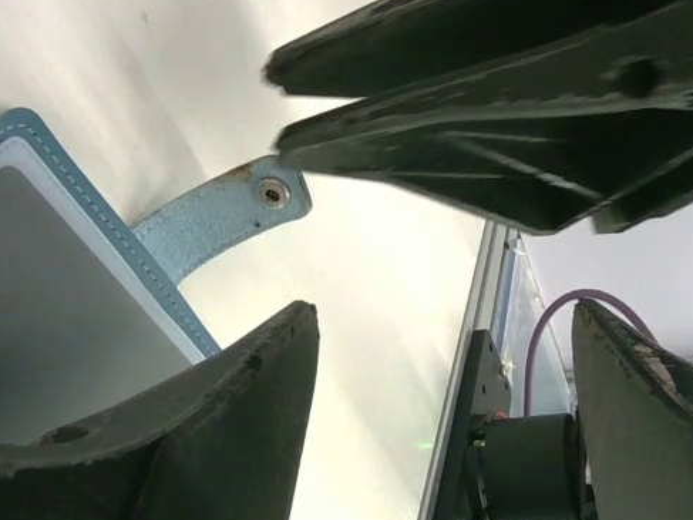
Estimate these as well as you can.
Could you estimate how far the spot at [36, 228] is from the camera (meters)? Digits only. 0.154
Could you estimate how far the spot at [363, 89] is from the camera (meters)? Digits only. 0.150
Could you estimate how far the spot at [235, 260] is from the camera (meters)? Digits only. 0.220
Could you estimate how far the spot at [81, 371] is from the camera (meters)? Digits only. 0.161
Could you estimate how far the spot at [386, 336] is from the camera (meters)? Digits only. 0.311
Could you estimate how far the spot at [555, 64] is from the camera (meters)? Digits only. 0.117
